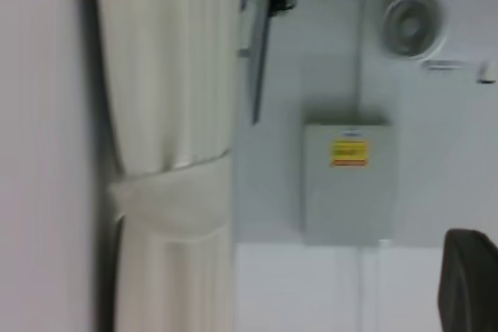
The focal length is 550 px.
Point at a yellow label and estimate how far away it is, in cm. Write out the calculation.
Position in the image: (348, 153)
Edges: (332, 152), (367, 152)
Size in the image = 367 - 332 = 35 px
Physical size ~ 19.4 cm
Depth = focal length * physical size / size in the image = 550 * 19.4 / 35 = 304.9 cm
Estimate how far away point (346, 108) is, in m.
2.996
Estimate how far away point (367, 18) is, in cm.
290.7
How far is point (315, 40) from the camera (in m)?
2.925
